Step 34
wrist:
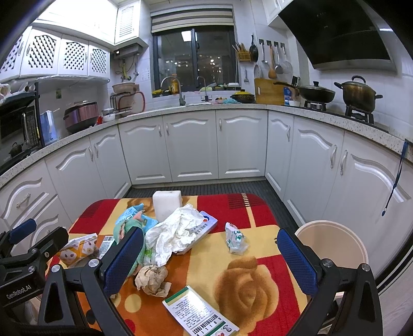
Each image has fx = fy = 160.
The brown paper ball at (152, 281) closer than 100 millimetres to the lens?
No.

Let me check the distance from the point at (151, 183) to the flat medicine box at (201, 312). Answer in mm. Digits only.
1522

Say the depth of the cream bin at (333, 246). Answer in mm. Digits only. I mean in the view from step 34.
384

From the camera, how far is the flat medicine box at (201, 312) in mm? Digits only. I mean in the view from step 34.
161

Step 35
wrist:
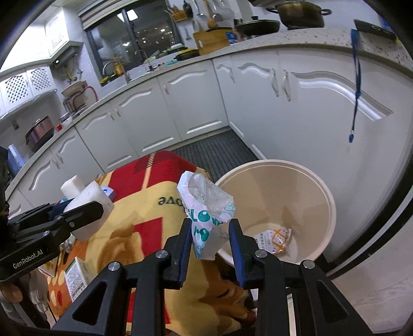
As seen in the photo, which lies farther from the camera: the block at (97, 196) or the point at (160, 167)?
point at (160, 167)

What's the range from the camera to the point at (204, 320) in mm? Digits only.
156

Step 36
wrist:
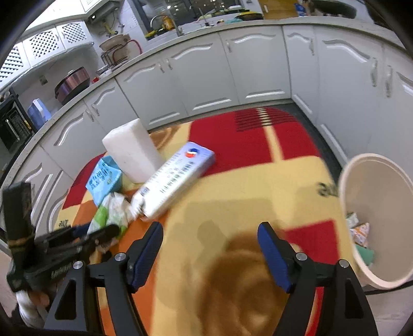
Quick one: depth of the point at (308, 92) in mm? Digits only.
743

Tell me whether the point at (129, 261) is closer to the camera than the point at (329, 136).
Yes.

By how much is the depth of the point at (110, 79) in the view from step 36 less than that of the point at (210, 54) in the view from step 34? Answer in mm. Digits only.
593

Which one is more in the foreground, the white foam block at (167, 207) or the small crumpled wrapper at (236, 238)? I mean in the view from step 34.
small crumpled wrapper

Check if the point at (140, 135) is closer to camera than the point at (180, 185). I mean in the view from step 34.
Yes.

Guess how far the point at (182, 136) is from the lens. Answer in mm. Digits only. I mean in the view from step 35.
1417

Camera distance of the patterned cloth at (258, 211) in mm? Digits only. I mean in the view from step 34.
378

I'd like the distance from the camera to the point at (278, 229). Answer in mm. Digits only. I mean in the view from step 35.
466

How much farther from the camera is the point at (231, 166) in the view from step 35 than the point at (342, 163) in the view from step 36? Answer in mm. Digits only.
508

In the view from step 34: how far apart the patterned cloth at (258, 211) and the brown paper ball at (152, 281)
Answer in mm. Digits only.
287

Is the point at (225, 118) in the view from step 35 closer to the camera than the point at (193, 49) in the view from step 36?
No.

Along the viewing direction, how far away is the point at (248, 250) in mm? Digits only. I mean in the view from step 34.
281

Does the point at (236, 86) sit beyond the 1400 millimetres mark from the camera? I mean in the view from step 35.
No.

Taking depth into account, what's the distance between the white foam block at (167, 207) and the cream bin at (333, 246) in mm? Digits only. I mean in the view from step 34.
536

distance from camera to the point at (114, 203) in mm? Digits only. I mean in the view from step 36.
178

